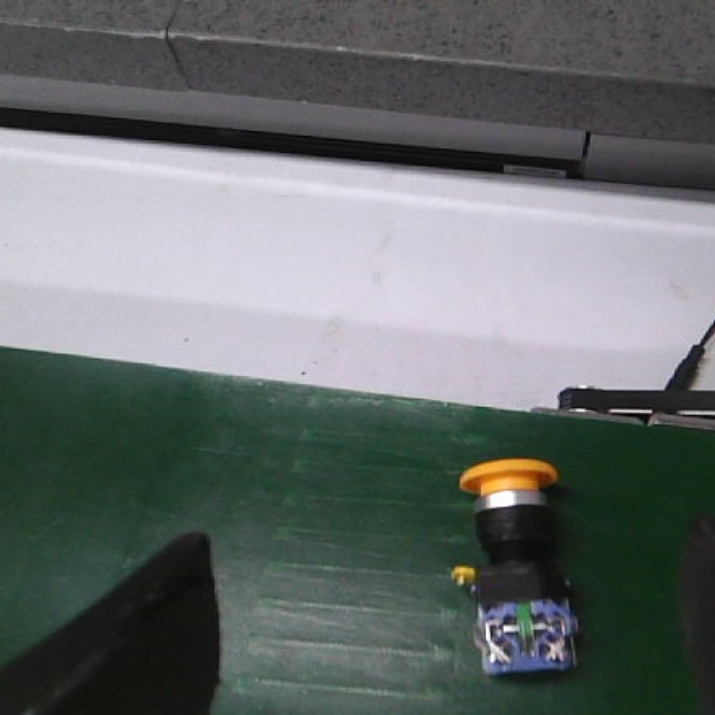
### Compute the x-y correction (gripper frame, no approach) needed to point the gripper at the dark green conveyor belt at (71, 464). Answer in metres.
0.160 metres to the left; 0.085 metres down.

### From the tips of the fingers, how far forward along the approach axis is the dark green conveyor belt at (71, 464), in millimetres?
203 millimetres.

